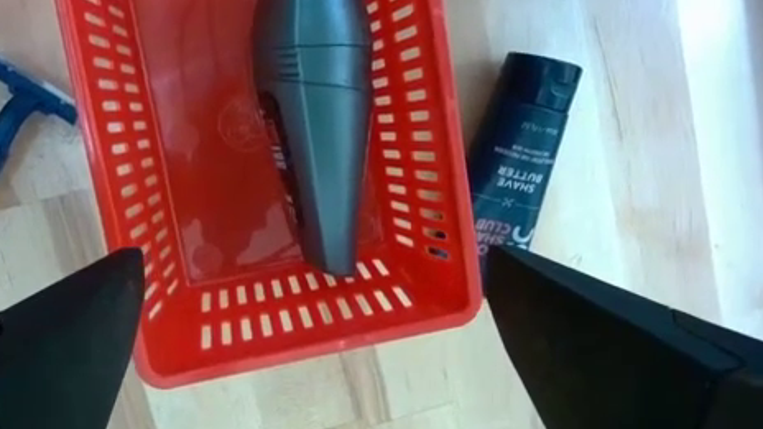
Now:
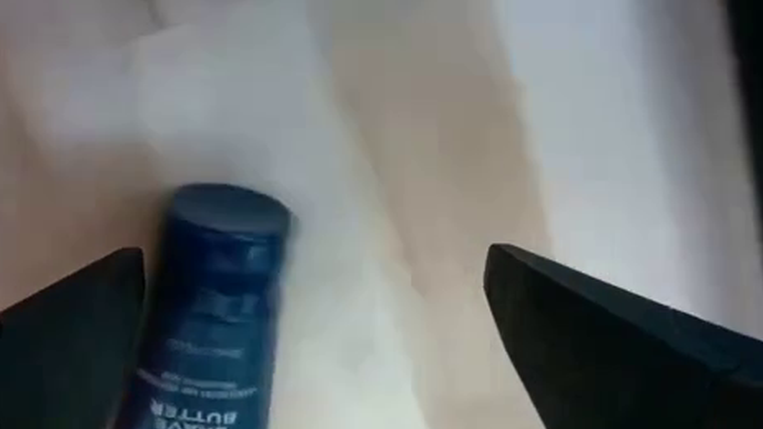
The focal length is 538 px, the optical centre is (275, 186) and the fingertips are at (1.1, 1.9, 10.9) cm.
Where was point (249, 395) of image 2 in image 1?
[550, 164]
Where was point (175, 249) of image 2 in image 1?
[525, 70]
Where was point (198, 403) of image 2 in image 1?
[526, 166]
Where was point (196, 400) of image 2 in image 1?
[526, 164]
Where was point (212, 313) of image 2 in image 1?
[546, 105]
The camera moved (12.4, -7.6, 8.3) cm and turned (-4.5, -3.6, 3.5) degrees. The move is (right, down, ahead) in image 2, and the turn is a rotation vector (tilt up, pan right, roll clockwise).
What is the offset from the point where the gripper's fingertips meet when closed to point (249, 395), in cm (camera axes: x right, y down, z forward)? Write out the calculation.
Same point in image 1: (550, 164)
Lens distortion: small
With the camera's turn undone = (550, 164) rotated by (4.5, 3.6, -3.5) degrees = (593, 101)
Shift in x = 593 − 249 = 344 px
Pixels from centre = 593 − 275 = 318 px
Depth = (focal length × move right − pixels from centre × move ahead) ÷ shift = (538 × 12.4 − 318 × 8.3) ÷ 344 = (6671.2 − 2639.4) ÷ 344 = 4031.8 ÷ 344 = 11.7 cm
Right of the camera = (x − centre x) × depth ÷ focal length = (249 − 275) × 11.7 ÷ 538 = -0.6 cm
Down from the camera = (y − centre y) × depth ÷ focal length = (395 − 186) × 11.7 ÷ 538 = 4.5 cm
Offset = (right, down, depth) − fingertips = (-0.6, 4.5, 11.7) − (1.1, 1.9, 10.9) = (-1.7, 2.6, 0.8) cm
Between the fingers? no
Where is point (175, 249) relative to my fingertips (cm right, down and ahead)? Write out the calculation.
Same point in image 1: (525, 70)
Lens distortion: small
With the camera's turn undone = (525, 70) rotated by (4.5, 3.6, -3.5) degrees = (564, 3)
Shift in x = 564 − 175 = 389 px
Pixels from centre = 564 − 275 = 289 px
Depth = (focal length × move right − pixels from centre × move ahead) ÷ shift = (538 × 12.4 − 289 × 8.3) ÷ 389 = (6671.2 − 2398.7) ÷ 389 = 4272.5 ÷ 389 = 11.0 cm
Right of the camera = (x − centre x) × depth ÷ focal length = (175 − 275) × 11.0 ÷ 538 = -2.0 cm
Down from the camera = (y − centre y) × depth ÷ focal length = (249 − 186) × 11.0 ÷ 538 = 1.3 cm
Offset = (right, down, depth) − fingertips = (-2.0, 1.3, 11.0) − (1.1, 1.9, 10.9) = (-3.1, -0.6, 0.1) cm
Between the fingers? maybe
